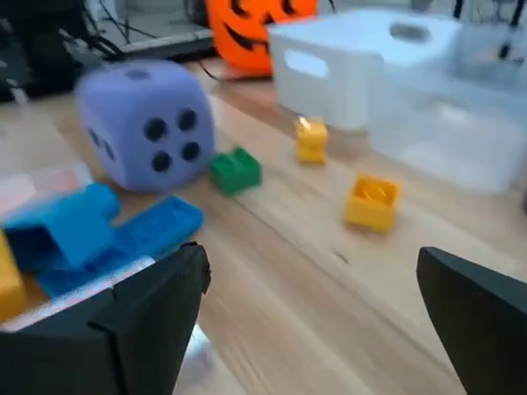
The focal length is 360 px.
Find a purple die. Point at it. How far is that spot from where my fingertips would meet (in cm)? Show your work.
Where the fingertips would meet: at (313, 259), depth ≈ 10.9 cm
Purple die: at (145, 124), depth ≈ 24.8 cm
Forward = object depth − fingertip depth = 24.8 − 10.9 = 13.9 cm
Right of the fingertips ≈ -10.3 cm
Down from the fingertips ≈ -7.0 cm
Distance = √(forward² + right² + down²) = √(13.9² + (-10.3)² + (-7.0)²) = 18.7 cm
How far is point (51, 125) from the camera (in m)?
0.389
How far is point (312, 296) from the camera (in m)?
0.200
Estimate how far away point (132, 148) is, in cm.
25.0
